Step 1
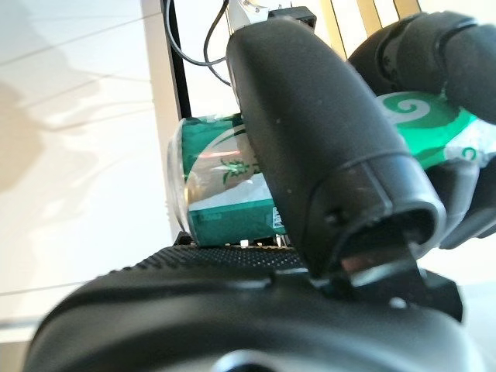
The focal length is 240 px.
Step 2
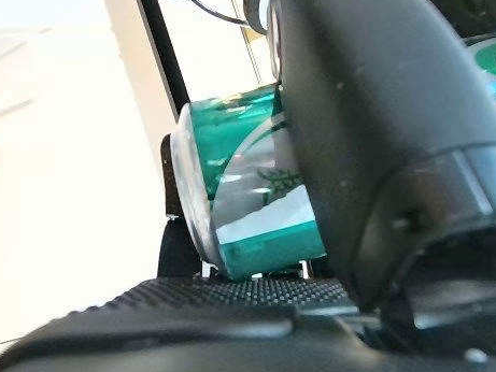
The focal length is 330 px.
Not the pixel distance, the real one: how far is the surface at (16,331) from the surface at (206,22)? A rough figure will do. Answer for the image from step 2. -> Close to 39 centimeters.
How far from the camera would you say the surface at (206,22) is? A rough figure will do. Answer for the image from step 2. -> Estimated at 33 centimeters.
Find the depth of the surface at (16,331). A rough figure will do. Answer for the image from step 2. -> Maybe 37 centimeters.
